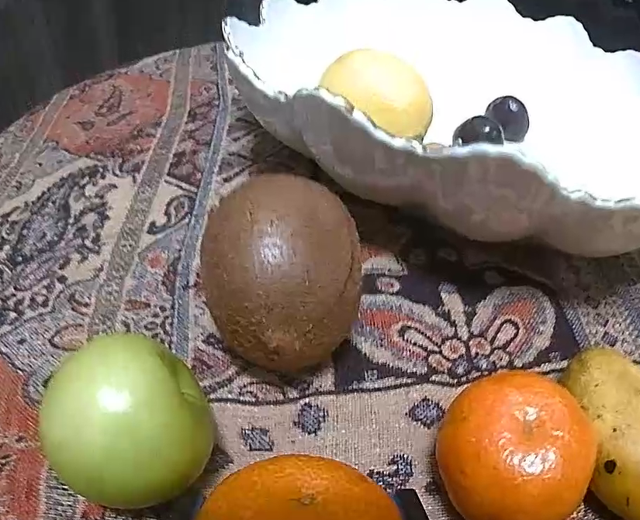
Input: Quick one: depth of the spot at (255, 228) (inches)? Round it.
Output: 5 inches
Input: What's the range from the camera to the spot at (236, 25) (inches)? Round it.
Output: 10 inches
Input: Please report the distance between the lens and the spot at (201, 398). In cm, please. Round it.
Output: 12 centimeters
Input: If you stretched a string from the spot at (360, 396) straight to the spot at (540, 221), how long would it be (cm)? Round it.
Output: 9 centimeters
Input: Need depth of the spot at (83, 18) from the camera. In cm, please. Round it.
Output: 41 centimeters
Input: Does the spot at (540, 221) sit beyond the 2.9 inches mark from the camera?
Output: yes
